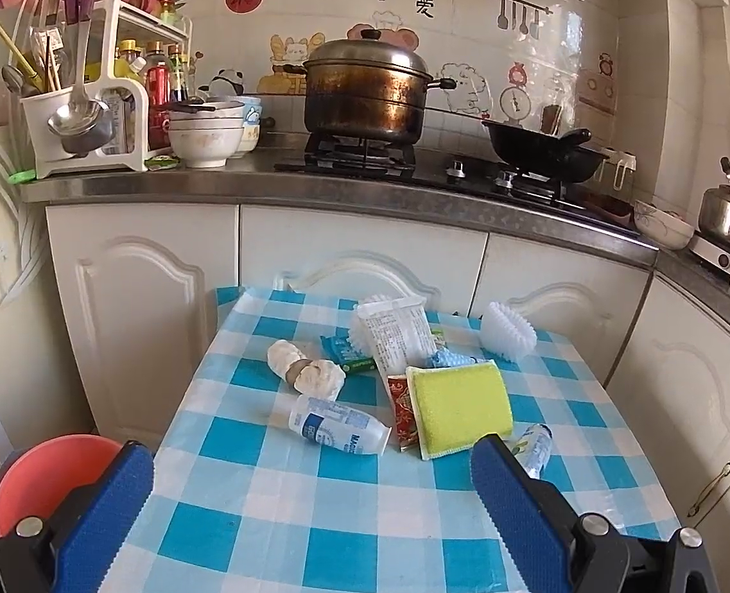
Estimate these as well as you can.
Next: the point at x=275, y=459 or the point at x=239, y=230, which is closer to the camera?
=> The point at x=275, y=459.
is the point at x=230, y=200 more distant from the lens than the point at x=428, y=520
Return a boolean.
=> True
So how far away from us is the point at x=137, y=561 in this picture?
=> About 20.5 centimeters.
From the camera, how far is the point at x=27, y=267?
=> About 59.2 centimeters.
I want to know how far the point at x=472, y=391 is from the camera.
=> About 40.1 centimeters.
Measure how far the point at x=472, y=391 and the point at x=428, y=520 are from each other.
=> About 14.8 centimeters.
